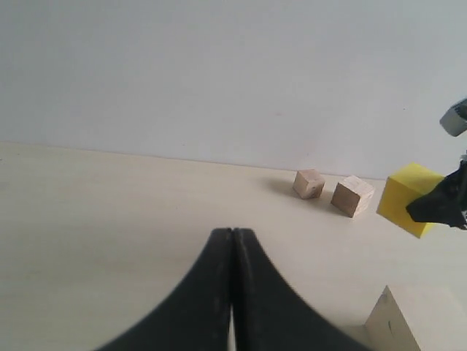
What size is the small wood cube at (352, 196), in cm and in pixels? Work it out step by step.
True size ≈ 6.8 cm
Edge pixels: (336, 186), (368, 205)
Size in pixels = sqrt((368 - 336)^2 + (205 - 186)^2) = 37 px
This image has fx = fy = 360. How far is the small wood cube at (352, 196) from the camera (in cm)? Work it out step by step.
Depth = focal length * true size / size in pixels = 360 * 6.8 / 37 = 66.2 cm
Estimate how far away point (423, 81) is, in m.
0.658
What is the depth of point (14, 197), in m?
0.571
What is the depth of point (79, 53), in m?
0.608
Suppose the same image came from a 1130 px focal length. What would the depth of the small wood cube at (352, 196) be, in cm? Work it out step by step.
Depth = focal length * true size / size in pixels = 1130 * 6.8 / 37 = 207.7 cm
